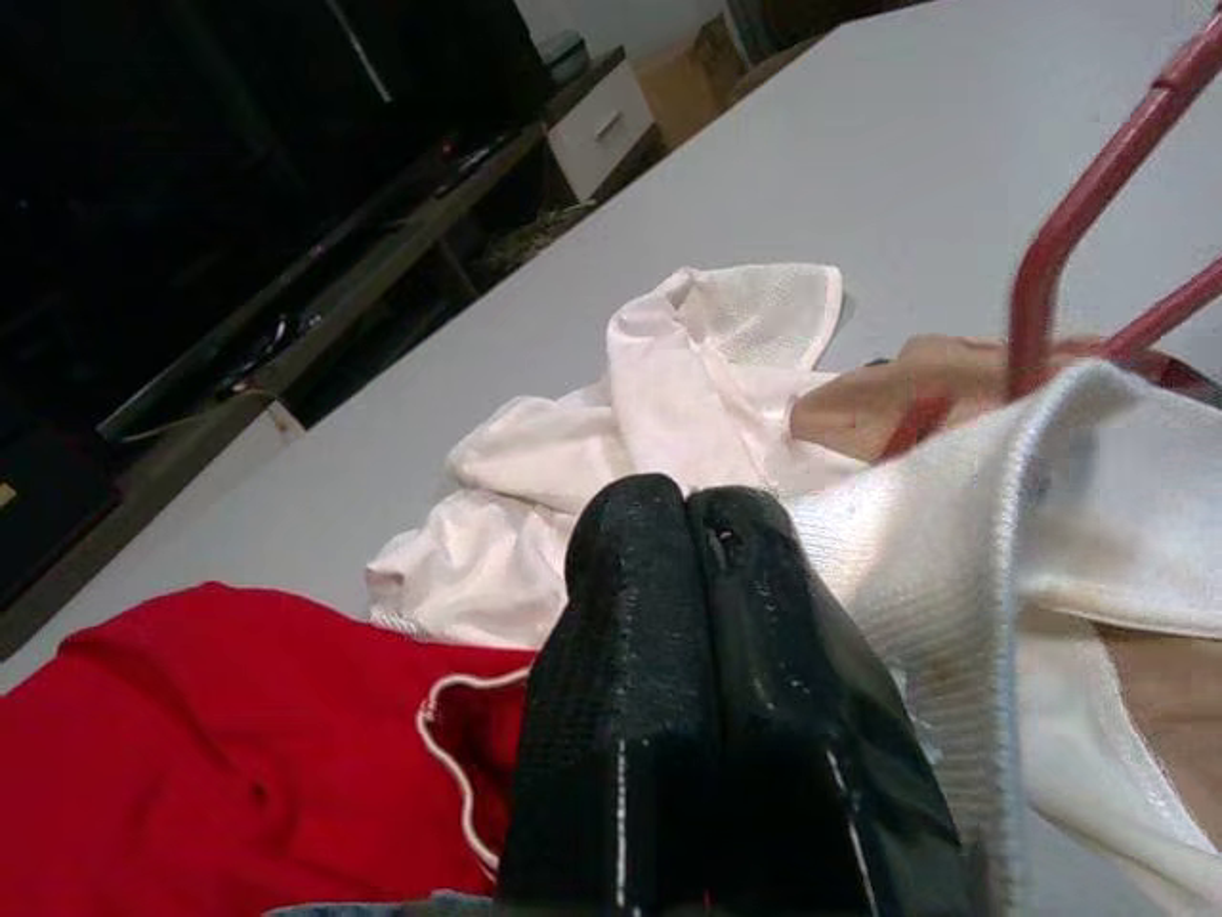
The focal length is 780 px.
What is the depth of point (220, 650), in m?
0.421
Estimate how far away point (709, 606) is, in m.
0.070
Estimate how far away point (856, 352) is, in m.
0.382
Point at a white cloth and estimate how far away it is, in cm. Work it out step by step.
Position in the image: (711, 354)
Endpoints: (369, 589), (830, 337)
Span in the image = sqrt((830 - 369)^2 + (589 - 337)^2) = 525 px
True span: about 26.7 cm
Depth = focal length * true span / span in the image = 780 * 26.7 / 525 = 39.7 cm
